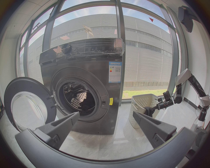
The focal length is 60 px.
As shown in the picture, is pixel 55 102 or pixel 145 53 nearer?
pixel 55 102

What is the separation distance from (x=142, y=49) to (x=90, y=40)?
97.3 centimetres

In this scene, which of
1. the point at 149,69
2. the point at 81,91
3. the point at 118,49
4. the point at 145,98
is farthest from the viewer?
the point at 149,69

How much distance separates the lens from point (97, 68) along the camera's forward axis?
0.928ft

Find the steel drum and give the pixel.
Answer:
(79, 98)

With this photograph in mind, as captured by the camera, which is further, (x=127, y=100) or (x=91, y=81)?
(x=127, y=100)

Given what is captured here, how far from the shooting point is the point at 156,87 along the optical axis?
1000mm

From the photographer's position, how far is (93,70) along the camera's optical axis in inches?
11.28

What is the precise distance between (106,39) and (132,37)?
2.771ft

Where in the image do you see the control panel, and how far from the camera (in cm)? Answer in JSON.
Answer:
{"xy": [87, 48], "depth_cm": 24.7}

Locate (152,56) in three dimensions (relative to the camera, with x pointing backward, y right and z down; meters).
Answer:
(-0.798, 0.880, -0.506)

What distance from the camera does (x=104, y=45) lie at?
0.243 metres

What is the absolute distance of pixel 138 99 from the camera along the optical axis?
0.668 metres

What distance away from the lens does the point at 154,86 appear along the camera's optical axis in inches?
39.13

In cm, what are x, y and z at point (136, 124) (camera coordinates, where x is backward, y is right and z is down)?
(-51.6, 35.9, 46.2)

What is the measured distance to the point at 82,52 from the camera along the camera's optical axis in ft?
0.819

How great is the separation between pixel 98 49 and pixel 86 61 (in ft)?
0.286

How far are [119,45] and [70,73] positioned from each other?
311mm

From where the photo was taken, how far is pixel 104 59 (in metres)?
0.267
